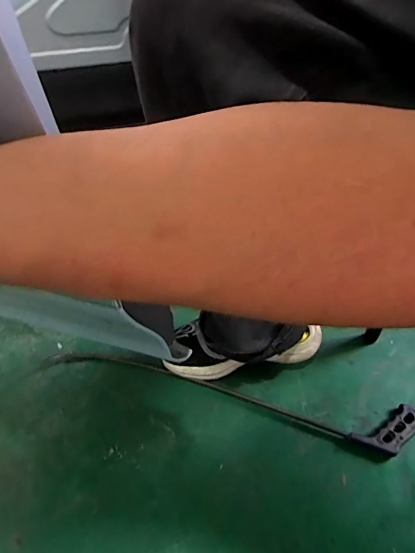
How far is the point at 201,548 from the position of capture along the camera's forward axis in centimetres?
54.3

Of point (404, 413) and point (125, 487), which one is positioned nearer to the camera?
point (125, 487)

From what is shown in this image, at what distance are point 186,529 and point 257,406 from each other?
216 mm

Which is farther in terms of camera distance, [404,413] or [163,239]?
[404,413]

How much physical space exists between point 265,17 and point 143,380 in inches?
22.82

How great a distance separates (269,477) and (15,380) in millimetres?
474

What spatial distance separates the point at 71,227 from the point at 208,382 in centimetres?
59.3

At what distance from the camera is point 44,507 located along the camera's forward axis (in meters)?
0.571

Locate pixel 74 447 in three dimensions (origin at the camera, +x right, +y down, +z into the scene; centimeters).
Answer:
(-21.3, 27.3, 63.4)

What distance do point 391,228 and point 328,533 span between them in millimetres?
590

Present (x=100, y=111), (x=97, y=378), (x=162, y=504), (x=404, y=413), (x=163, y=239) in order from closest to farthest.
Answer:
(x=163, y=239) < (x=162, y=504) < (x=404, y=413) < (x=97, y=378) < (x=100, y=111)

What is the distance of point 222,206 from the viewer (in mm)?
146

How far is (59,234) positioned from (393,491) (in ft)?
2.189

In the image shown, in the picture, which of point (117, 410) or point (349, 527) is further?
point (117, 410)

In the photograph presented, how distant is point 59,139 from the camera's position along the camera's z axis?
165 mm

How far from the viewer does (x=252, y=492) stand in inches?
23.84

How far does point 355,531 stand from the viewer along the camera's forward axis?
0.567 metres

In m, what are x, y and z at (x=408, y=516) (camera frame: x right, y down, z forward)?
(0.291, 0.348, 0.559)

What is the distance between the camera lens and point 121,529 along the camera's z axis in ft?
1.777

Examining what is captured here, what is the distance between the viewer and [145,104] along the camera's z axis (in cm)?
36.4

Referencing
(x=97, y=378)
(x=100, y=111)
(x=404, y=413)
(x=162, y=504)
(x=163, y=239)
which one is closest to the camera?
(x=163, y=239)

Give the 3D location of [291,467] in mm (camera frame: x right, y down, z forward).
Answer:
(137, 311, 638)

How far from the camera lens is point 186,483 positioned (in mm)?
588
